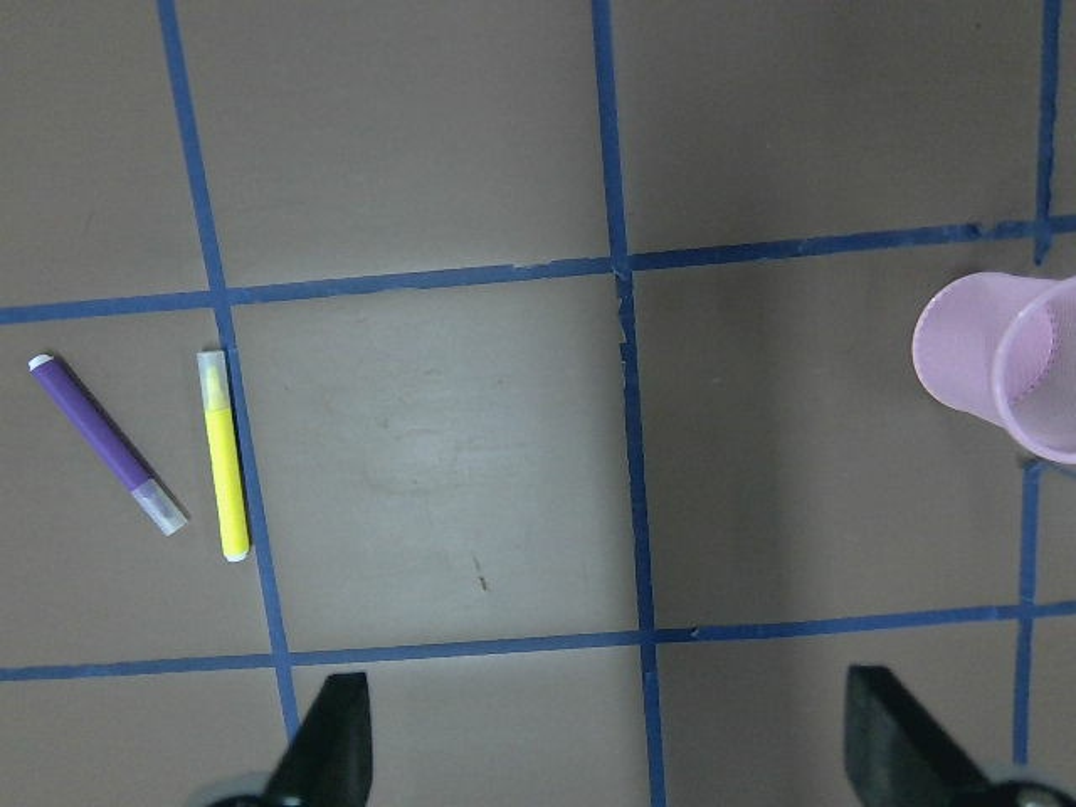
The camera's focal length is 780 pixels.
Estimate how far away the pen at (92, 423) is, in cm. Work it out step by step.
True size ≈ 13.3 cm
Edges: (37, 357), (178, 528)
Size in the image = √((178 − 37)² + (528 − 357)²) = 222 px
Depth = focal length × true size ÷ size in the image = 780 × 13.3 ÷ 222 = 46.7 cm
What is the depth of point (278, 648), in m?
0.51
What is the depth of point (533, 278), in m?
0.46
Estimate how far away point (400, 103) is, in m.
0.44
